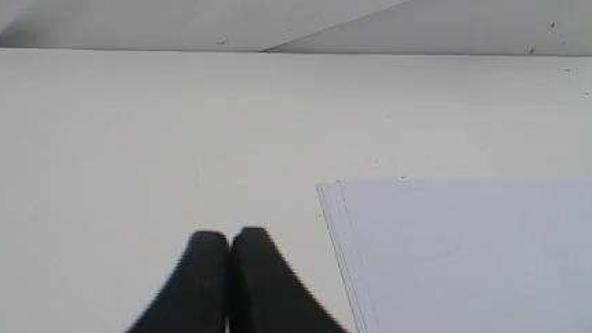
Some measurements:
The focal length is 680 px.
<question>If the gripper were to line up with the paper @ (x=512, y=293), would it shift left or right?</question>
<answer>right</answer>
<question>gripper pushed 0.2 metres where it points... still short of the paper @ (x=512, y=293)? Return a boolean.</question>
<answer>true</answer>
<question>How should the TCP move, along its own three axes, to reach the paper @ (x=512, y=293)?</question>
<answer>0.171 metres right, 0.166 metres down, 0.247 metres forward</answer>
